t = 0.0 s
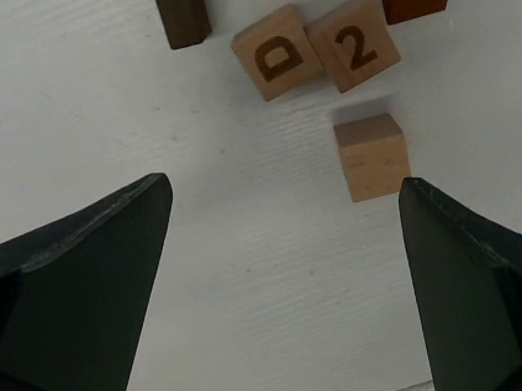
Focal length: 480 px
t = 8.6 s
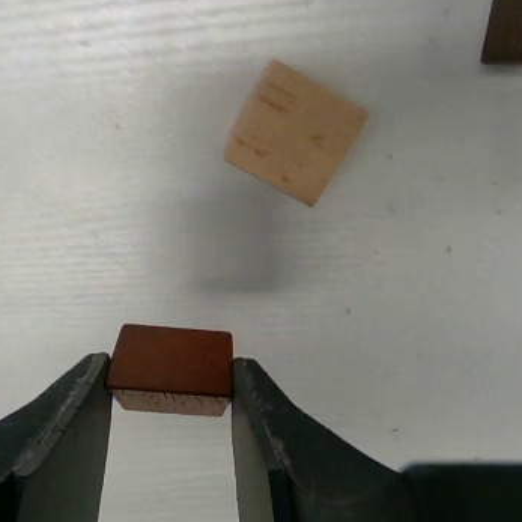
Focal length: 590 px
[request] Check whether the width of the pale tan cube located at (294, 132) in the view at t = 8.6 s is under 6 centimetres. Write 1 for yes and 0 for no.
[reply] 1
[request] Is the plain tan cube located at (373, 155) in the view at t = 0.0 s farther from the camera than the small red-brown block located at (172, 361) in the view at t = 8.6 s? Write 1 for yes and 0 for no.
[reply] 1
